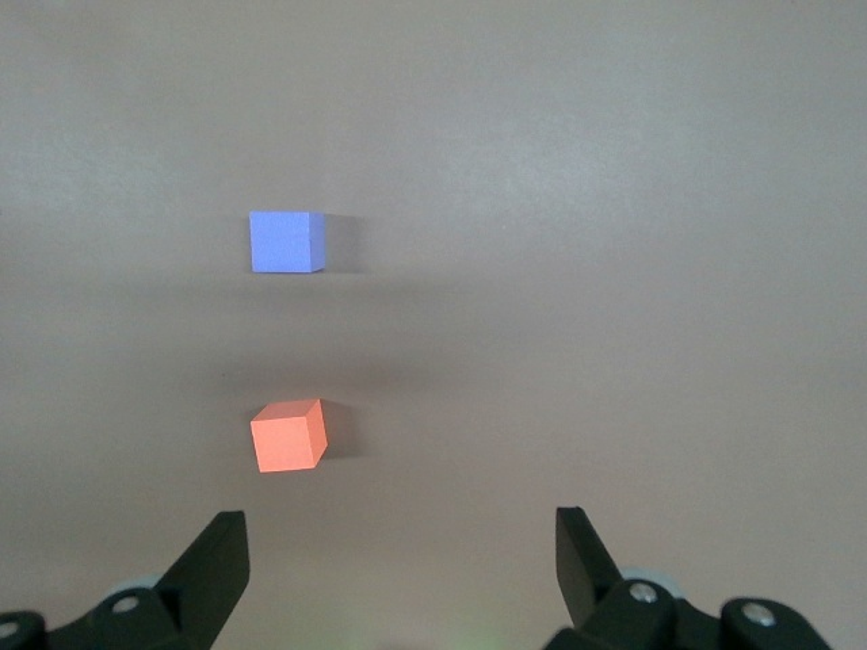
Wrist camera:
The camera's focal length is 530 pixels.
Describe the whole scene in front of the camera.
A blue cube and an orange-red cube rest on a plain grey surface, with the blue one farther from the gripper. Two black gripper fingers reach in from the bottom corners of the view. Nothing is held between them.
Give the lateral move that would center the gripper on the spot at (x=287, y=244). (Unit: centimeters) Just the number. Use signs: + is right.
-13.3
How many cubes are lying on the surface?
There are two cubes on the surface.
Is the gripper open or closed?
The gripper is open, with its two fingers spread well apart.
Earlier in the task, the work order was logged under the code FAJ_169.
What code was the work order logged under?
FAJ_169
